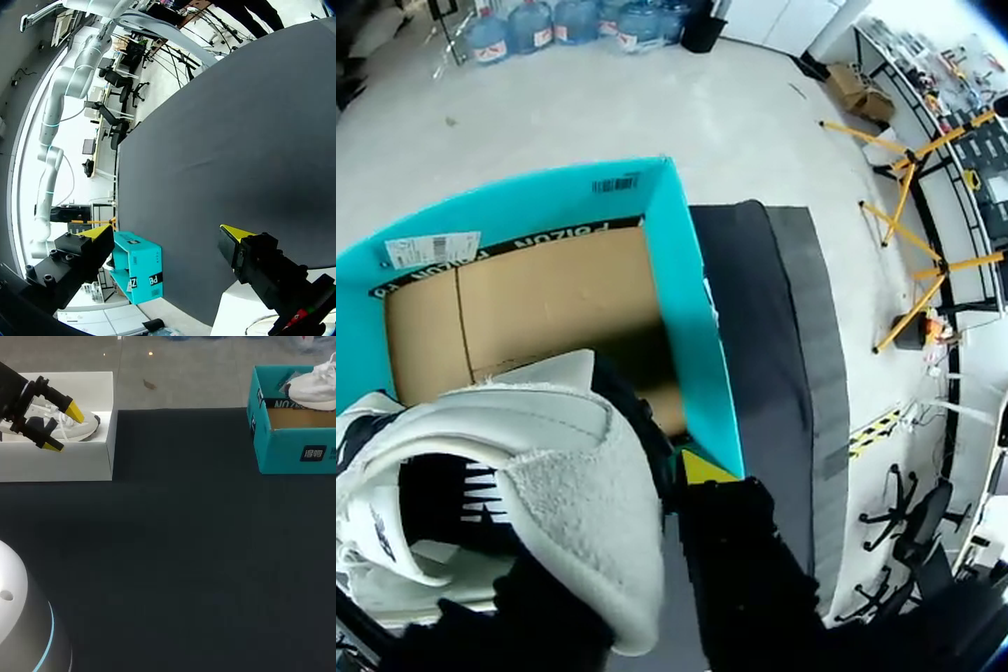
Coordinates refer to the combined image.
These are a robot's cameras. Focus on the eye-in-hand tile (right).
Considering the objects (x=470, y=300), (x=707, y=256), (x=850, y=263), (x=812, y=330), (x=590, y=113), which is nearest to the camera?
(x=470, y=300)

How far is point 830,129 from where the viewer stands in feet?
4.92

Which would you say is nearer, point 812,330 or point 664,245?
point 664,245

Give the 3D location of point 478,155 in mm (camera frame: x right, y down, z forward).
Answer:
(-935, -907, 1006)

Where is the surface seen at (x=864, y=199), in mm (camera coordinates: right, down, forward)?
(1286, -910, 1495)

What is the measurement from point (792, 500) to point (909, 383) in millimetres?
1794

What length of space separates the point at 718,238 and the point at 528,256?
0.25 m

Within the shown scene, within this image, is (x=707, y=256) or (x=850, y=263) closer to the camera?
(x=707, y=256)

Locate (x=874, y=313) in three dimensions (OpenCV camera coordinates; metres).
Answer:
(1.186, -0.143, 1.427)

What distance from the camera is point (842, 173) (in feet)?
4.80

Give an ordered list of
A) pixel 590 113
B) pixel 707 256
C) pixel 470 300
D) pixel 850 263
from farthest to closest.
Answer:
pixel 850 263 → pixel 590 113 → pixel 707 256 → pixel 470 300

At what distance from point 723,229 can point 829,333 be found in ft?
0.77

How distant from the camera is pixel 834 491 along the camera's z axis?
1.388 ft

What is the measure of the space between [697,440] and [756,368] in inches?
5.33

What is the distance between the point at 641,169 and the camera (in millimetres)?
221

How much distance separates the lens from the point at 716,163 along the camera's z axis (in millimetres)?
1261

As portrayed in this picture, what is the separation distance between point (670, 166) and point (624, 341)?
203 millimetres

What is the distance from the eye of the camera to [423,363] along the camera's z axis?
0.28m

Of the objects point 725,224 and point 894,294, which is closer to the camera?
point 725,224

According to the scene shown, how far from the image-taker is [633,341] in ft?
1.14

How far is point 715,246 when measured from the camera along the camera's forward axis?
1.273 feet

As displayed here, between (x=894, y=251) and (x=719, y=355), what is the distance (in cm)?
206.9

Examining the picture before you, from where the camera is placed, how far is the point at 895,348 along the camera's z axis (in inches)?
57.67
